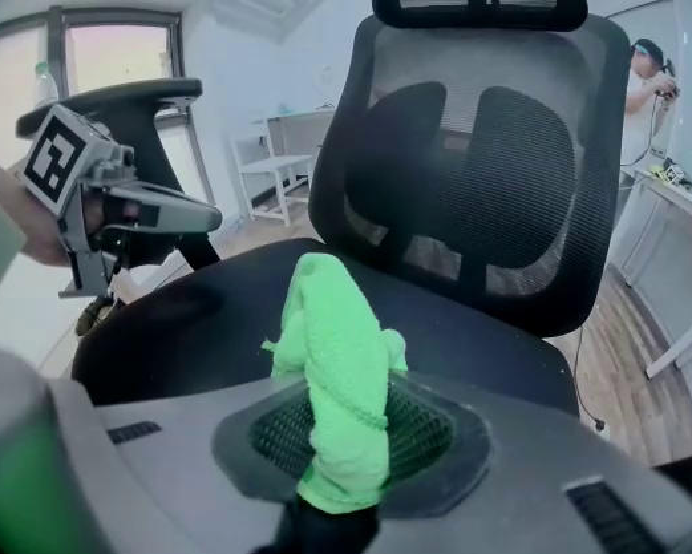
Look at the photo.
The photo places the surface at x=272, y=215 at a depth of 1455 mm.
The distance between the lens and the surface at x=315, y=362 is 91 mm.
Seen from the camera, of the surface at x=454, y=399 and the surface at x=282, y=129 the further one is the surface at x=282, y=129.
